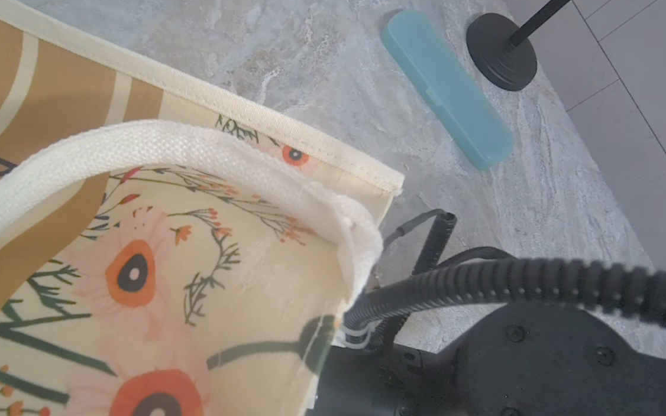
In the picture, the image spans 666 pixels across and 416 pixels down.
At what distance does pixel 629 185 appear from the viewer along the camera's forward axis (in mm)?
701

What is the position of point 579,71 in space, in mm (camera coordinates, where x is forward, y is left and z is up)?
(719, -359, 187)

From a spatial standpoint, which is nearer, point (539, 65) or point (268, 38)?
point (268, 38)

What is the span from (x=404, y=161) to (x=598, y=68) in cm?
39.7

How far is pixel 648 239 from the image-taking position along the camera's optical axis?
0.698 m

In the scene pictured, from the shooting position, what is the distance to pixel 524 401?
145 millimetres

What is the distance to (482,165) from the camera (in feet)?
1.803

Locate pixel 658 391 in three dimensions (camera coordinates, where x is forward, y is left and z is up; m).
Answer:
(0.145, -0.100, -0.056)

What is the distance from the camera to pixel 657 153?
677 mm

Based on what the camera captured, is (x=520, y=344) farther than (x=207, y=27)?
No

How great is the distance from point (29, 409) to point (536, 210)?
1.927ft

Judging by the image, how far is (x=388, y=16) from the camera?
1.871 ft

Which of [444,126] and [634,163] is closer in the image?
[444,126]

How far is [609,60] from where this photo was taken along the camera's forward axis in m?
0.696

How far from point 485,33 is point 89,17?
529mm

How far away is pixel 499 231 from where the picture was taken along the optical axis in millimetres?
526

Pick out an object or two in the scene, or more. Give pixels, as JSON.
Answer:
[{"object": "canvas bag", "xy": [128, 172]}]

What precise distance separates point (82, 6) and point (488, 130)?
49.3 cm
